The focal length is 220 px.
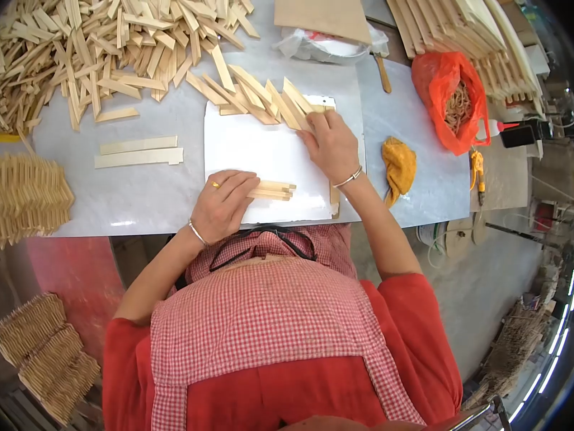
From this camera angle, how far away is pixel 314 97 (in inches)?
13.87

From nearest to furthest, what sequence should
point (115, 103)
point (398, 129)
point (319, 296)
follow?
point (319, 296)
point (115, 103)
point (398, 129)

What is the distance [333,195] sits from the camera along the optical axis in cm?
38.8

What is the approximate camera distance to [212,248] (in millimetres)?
364

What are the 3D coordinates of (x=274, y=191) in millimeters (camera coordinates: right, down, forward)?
(-21, -39, 353)

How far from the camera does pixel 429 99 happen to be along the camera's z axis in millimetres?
373

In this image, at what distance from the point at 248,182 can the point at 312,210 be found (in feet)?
0.425

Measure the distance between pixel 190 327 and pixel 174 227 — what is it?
0.719 ft

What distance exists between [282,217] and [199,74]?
0.297 m

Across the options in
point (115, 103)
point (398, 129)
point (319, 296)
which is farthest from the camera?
point (398, 129)

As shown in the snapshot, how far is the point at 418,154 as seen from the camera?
0.423 metres

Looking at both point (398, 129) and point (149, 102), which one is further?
point (398, 129)

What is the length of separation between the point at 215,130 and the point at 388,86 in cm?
37.7

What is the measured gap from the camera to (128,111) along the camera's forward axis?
289 mm

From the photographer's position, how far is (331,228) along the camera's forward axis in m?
0.449

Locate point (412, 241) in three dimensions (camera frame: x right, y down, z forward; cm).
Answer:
(76.9, 15.9, 118.3)

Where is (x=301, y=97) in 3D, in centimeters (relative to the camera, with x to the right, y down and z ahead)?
(2.7, -20.0, 33.6)

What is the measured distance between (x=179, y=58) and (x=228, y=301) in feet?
1.323

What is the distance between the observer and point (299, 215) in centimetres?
38.6

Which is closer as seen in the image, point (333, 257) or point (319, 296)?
point (319, 296)

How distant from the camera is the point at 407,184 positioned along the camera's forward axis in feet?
1.291

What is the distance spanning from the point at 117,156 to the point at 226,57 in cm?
26.9
